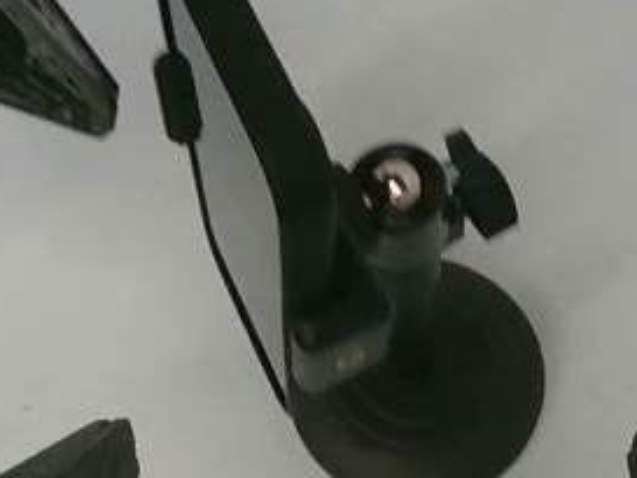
Give me the range from the camera to the phone at <236, 152>. Report lengths in millimetres. About 199 mm
Give me the range from the camera to the point at <269, 474>. Report lengths in millimetres. About 387 mm
Give me the range from the camera to the point at <299, 164>. Report lengths in millimetres. About 180 mm
Give me the range from the camera to the point at <75, 17>. Report lengths in millimetres. About 512 mm
Give me the range from the camera to the point at <292, 213>. Report lengths in millimetres. About 182 mm
